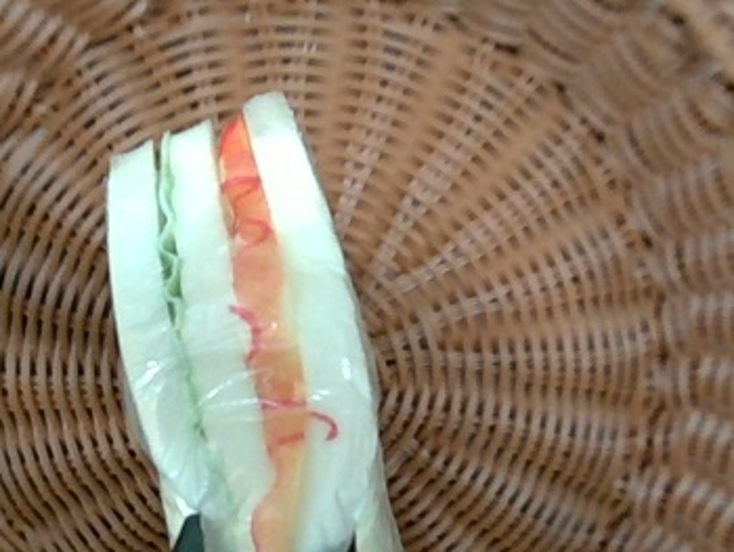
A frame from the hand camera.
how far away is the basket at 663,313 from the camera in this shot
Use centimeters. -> The basket at 663,313 sits 24.5 centimeters from the camera.
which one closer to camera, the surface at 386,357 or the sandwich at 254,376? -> In the depth comparison of the surface at 386,357 and the sandwich at 254,376, the closer one is the sandwich at 254,376.
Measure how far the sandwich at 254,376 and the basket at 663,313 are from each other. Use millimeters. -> The straight-line distance between the sandwich at 254,376 and the basket at 663,313 is 142 millimeters.
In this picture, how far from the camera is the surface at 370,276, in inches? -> The surface at 370,276 appears at a camera distance of 9.4 inches.
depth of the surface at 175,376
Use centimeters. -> From the viewpoint of this photo, the surface at 175,376 is 15.6 centimeters away.
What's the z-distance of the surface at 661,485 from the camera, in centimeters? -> The surface at 661,485 appears at a camera distance of 24.4 centimeters.
